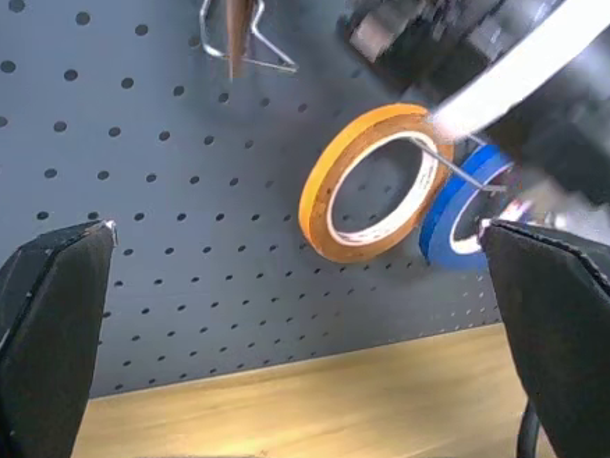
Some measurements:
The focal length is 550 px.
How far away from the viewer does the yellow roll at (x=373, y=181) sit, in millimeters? 344mm
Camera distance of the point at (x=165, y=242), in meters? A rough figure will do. 0.30m
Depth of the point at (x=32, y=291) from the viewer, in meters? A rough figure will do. 0.07m
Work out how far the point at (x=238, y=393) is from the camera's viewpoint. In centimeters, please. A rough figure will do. 40cm
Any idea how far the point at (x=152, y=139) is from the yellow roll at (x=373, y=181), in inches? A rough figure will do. 6in
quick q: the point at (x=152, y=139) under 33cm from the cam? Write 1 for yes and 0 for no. 1
